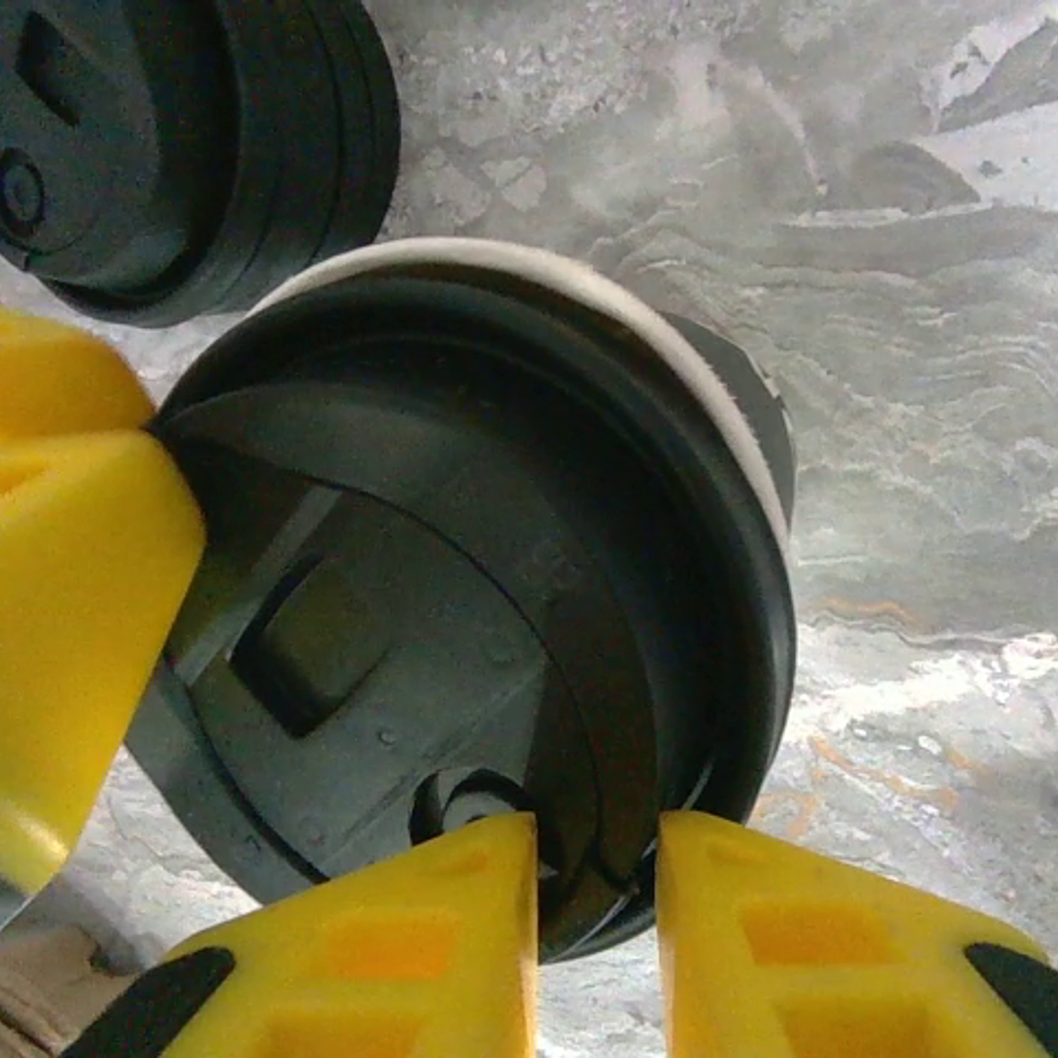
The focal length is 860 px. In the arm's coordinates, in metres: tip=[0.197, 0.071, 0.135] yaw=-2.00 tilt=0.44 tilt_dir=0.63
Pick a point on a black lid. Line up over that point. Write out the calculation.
Black lid: at (157, 155)
Where the gripper would land: (598, 855)
Offset right in the picture ≈ -0.113 m
Offset up in the picture ≈ 0.090 m
Picture right, in the arm's axes = (cos(yaw), sin(yaw)) = (cos(-2.00), sin(-2.00)) = (-0.416, -0.909)
Picture up, in the arm's axes = (-sin(yaw), cos(yaw)) = (0.909, -0.416)
Move = offset right · picture right + offset up · picture up = -0.113 · (-0.416, -0.909) + 0.090 · (0.909, -0.416) = (0.129, 0.065) m
Target = tip + move = (0.197, 0.071) + (0.129, 0.065) = (0.326, 0.136) m
Distance to move = √(0.129² + 0.065²) = 0.144 m
Already lined up (within 0.02 m)? 0.144 ≥ 0.02, so no
